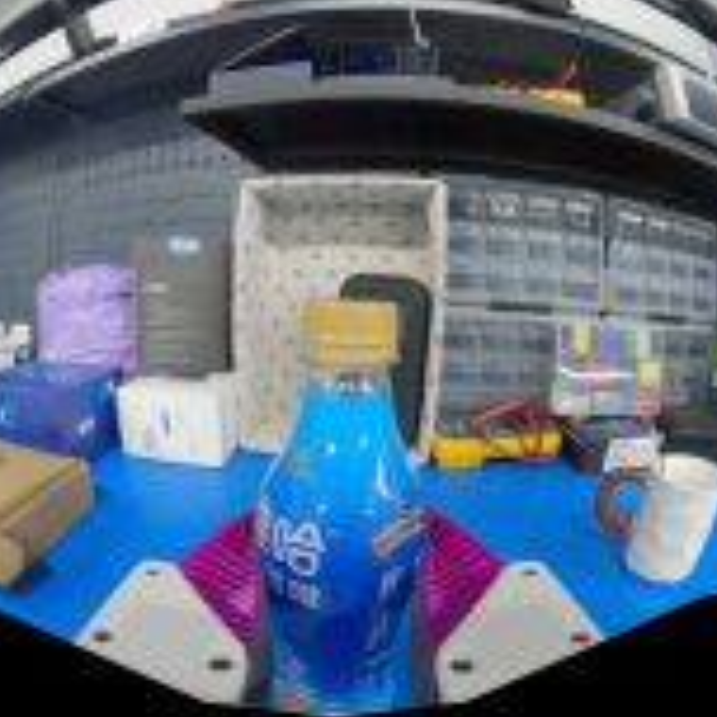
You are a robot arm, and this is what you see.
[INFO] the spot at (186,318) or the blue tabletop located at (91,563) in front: blue tabletop located at (91,563)
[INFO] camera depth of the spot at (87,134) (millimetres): 710
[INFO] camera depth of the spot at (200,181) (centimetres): 71.4
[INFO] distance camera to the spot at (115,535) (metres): 0.308
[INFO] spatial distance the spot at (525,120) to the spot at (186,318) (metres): 0.524
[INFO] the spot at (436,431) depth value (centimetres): 53.6
